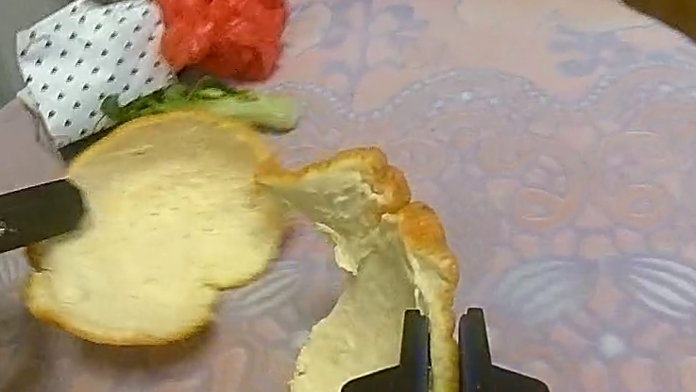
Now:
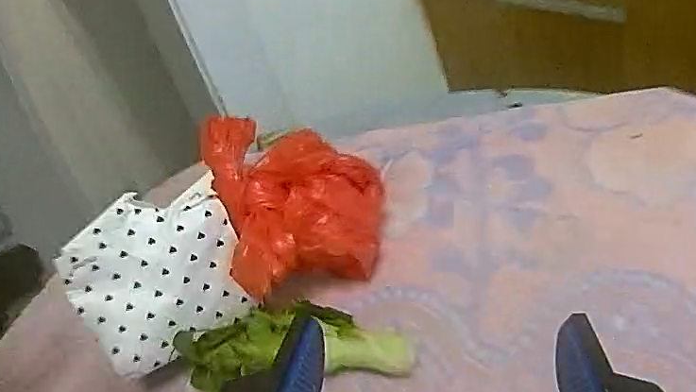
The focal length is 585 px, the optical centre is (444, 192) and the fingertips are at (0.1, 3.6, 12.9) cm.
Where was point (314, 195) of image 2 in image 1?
[232, 3]
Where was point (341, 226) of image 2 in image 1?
[249, 28]
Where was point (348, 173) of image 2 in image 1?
out of view
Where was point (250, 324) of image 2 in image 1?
[167, 93]
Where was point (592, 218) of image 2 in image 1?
[456, 41]
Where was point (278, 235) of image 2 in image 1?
[199, 25]
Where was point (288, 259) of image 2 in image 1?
[205, 42]
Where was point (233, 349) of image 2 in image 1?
[149, 109]
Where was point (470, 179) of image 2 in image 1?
[361, 20]
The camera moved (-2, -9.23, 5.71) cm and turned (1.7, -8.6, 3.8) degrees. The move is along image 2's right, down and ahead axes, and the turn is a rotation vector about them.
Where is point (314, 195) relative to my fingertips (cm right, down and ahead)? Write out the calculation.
In image 1: (232, 3)
Lens distortion: too large to triangulate
Depth by eye ≈ 26.4 cm
Right of the camera = (x - centre x) · depth / focal length = (314 - 444) · 26.4 / 585 = -5.9 cm
Down from the camera = (y - centre y) · depth / focal length = (195 - 192) · 26.4 / 585 = 0.1 cm
From the fingertips = (right, down, depth) - fingertips = (-5.9, 0.1, 26.4) - (0.1, 3.6, 12.9) = (-6.0, -3.5, 13.5) cm
If I closed now, would that point be between the fingertips? no
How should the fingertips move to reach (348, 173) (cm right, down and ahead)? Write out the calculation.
In image 1: out of view, so can't triangulate
Depth by eye ≈ 27.7 cm
Right of the camera = (x - centre x) · depth / focal length = (348 - 444) · 27.7 / 585 = -4.5 cm
Down from the camera = (y - centre y) · depth / focal length = (173 - 192) · 27.7 / 585 = -0.9 cm
From the fingertips = (right, down, depth) - fingertips = (-4.5, -0.9, 27.7) - (0.1, 3.6, 12.9) = (-4.6, -4.5, 14.8) cm
If I closed now, would that point be between the fingertips? no
